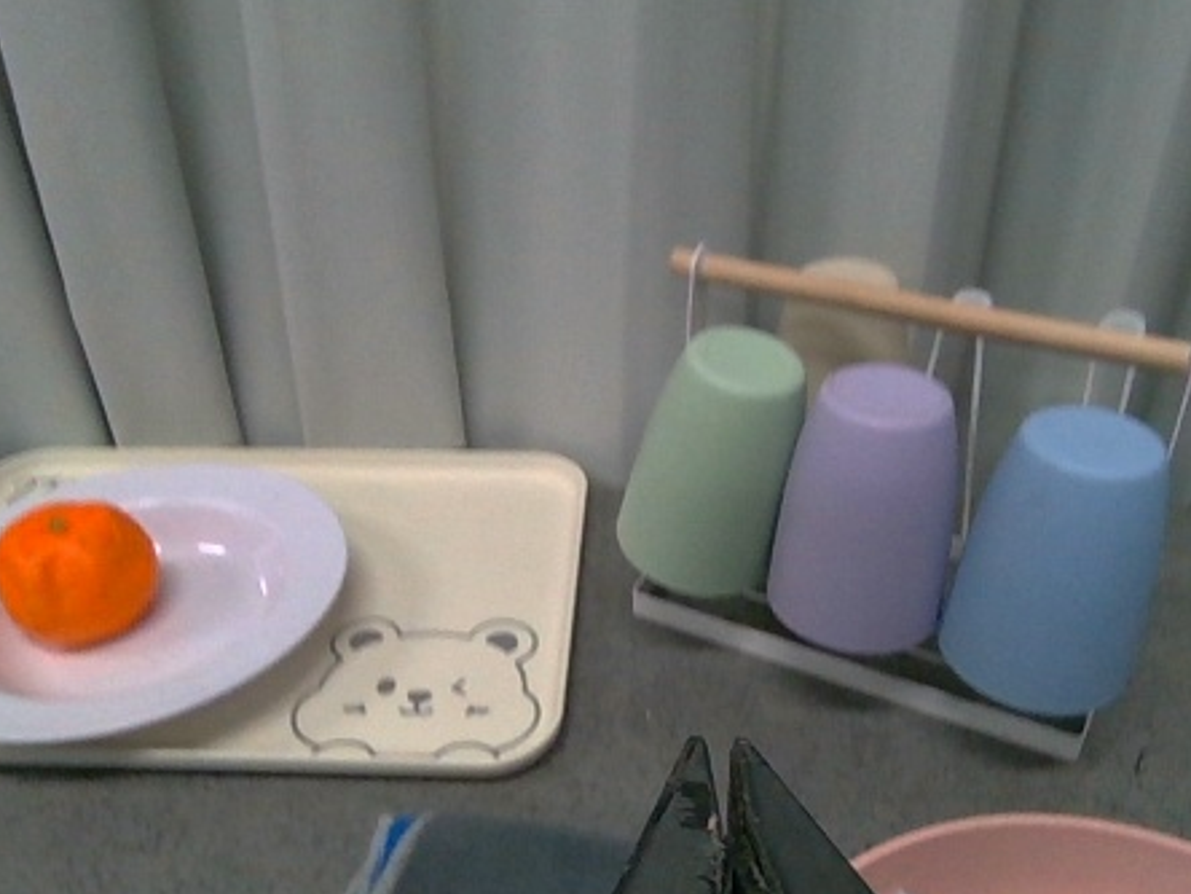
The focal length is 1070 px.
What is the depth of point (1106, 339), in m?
0.44
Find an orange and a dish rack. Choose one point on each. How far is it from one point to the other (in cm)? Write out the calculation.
Orange: pixel (73, 567), depth: about 50.6 cm
Dish rack: pixel (913, 680), depth: about 49.2 cm
Offset in the image plane: about 39.8 cm
Depth offset = 50.6 - 49.2 = 1.4 cm
Straight-line distance = sqrt(offset in the image plane^2 + depth offset^2) = sqrt(39.8^2 + 1.4^2) = 39.8 cm
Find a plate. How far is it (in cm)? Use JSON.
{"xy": [253, 546], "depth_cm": 60.0}
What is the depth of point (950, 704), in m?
0.49
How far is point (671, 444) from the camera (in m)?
0.46
